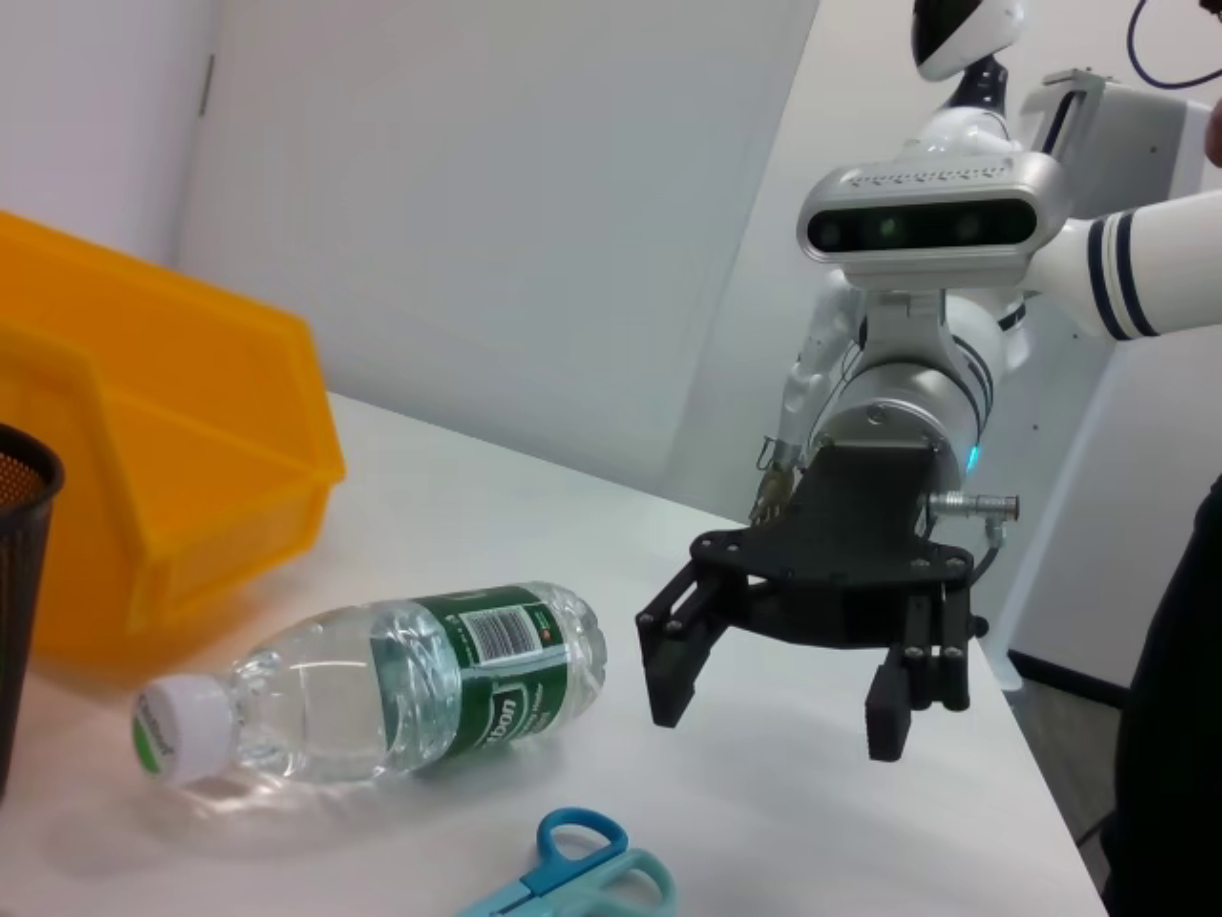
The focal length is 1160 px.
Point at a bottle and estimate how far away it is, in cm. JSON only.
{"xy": [384, 684], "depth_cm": 38.5}
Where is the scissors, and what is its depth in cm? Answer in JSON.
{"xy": [575, 870], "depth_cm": 38.1}
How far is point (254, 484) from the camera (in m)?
0.511
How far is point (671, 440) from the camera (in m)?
0.852
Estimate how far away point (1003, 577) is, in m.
2.060
